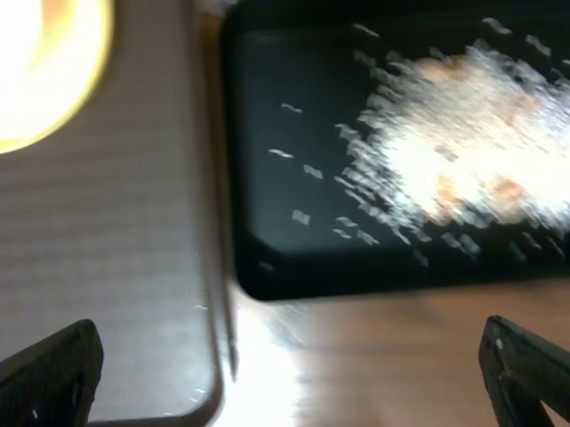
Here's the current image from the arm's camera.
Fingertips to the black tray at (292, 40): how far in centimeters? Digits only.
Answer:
22.8
